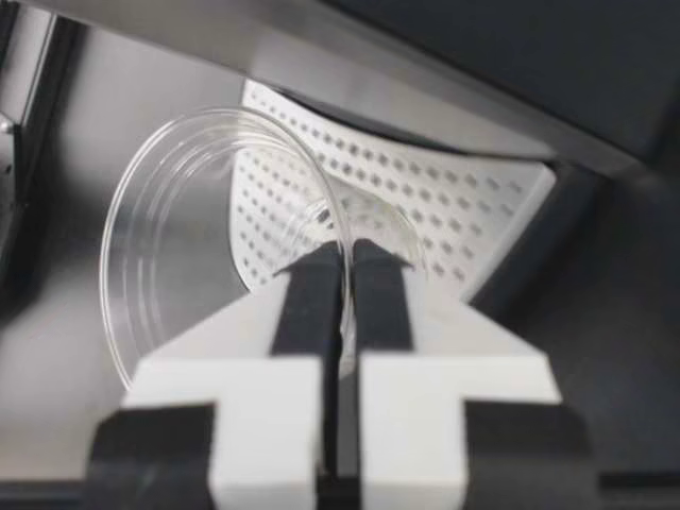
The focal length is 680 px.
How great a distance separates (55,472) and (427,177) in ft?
1.237

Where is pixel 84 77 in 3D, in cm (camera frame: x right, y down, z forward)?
(-21.3, -15.9, 57.0)

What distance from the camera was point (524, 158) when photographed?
23.3cm

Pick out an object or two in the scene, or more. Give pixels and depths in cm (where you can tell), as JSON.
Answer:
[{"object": "cup", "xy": [182, 244]}, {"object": "tray", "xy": [446, 227], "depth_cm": 25.2}]

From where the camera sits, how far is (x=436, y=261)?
0.254 metres

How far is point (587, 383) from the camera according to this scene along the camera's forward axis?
232mm

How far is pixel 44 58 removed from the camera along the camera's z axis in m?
0.600

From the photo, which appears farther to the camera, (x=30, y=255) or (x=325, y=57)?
(x=30, y=255)

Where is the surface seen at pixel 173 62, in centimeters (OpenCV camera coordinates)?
(-11.3, -14.1, 46.8)

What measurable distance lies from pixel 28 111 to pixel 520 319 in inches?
20.51

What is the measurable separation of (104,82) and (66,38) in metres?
0.101

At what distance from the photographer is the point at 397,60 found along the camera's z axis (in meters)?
0.138

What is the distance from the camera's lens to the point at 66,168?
564mm

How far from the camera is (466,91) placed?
15.4 cm

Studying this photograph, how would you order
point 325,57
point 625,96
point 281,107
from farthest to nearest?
point 281,107 → point 625,96 → point 325,57

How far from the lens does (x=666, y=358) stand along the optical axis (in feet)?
0.707

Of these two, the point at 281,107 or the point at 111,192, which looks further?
the point at 111,192

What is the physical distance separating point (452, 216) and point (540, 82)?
0.090 meters
